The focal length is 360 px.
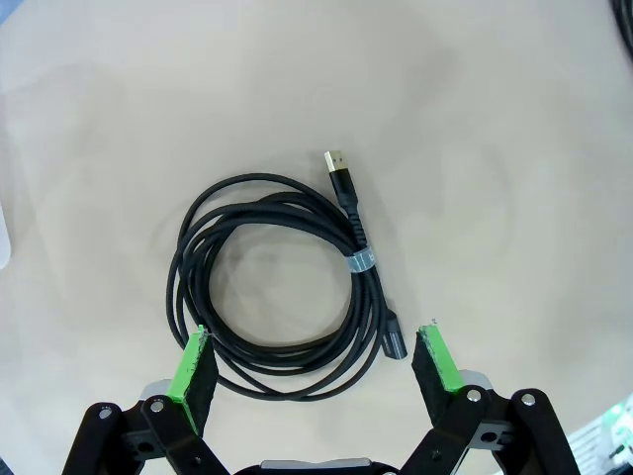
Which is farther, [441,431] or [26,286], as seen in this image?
[26,286]

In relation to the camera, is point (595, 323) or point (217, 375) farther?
point (595, 323)

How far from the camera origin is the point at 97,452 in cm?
6.9

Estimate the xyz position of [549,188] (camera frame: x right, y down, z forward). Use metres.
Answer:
(0.163, -0.039, 0.212)

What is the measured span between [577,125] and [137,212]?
32.1cm

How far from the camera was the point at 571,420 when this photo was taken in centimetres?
25.1

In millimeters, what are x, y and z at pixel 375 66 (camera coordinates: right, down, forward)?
(37, -110, 203)

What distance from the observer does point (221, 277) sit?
23.6 cm

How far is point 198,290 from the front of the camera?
228mm

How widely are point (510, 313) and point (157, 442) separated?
0.24 m

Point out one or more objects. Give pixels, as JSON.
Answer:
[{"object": "cable", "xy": [278, 287]}]

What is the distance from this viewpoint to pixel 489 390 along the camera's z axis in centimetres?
9.7

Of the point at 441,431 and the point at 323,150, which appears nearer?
the point at 441,431

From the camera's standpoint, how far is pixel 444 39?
19.6cm

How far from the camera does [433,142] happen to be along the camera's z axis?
21.1 cm

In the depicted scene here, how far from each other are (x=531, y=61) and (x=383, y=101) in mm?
115

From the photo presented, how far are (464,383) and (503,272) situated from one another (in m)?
0.15

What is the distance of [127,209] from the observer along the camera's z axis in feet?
0.75
